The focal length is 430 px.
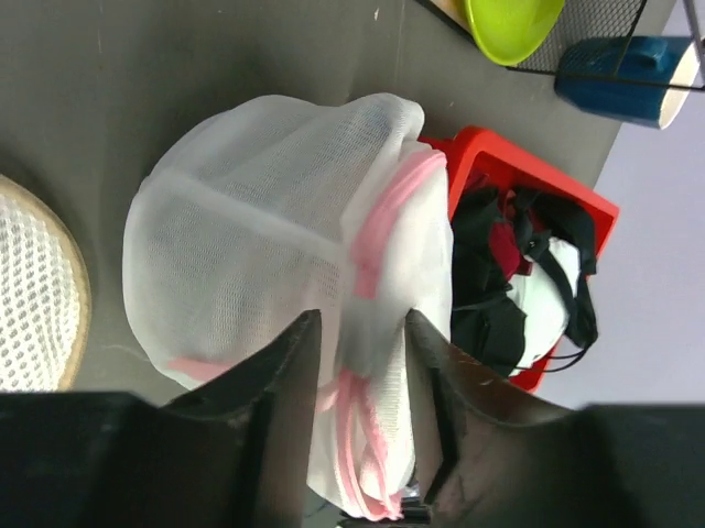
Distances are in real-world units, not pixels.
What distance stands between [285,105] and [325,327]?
108mm

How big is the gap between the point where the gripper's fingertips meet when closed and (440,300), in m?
0.032

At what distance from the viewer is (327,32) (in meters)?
0.252

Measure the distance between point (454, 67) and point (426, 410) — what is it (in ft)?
1.045

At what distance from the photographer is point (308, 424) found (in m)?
0.120

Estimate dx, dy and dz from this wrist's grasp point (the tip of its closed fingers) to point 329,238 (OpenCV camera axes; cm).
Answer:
(-1.1, -2.8, -0.3)

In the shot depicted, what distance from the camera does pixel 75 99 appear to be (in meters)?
0.181

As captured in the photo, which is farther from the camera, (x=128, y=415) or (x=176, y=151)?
(x=176, y=151)

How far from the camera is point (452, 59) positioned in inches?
13.33

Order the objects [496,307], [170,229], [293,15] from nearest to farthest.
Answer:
[170,229]
[293,15]
[496,307]

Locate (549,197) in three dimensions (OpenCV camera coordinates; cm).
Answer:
(21.4, -7.6, 48.1)

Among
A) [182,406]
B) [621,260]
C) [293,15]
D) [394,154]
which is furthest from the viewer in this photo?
[621,260]

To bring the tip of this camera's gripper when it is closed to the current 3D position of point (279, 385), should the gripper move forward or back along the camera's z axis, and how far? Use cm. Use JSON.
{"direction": "back", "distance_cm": 6.6}

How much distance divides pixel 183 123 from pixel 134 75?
30 mm

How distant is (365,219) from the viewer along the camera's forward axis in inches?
5.62

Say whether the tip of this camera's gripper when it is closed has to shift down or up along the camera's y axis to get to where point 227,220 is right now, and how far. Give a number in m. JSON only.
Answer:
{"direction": "up", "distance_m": 0.036}

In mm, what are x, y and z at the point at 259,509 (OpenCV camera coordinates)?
(-17, 41, 72)

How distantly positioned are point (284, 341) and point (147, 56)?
16.0 cm

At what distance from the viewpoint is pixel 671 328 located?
0.691 metres

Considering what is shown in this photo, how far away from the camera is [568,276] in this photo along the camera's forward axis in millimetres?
438

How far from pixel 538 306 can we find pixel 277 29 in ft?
1.071

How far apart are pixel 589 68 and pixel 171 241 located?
0.446 m

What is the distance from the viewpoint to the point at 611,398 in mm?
753

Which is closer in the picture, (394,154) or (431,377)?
(431,377)

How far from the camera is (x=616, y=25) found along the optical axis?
525mm

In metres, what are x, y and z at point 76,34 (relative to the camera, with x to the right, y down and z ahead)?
(-0.114, -0.094, 0.173)

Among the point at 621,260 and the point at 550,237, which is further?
the point at 621,260
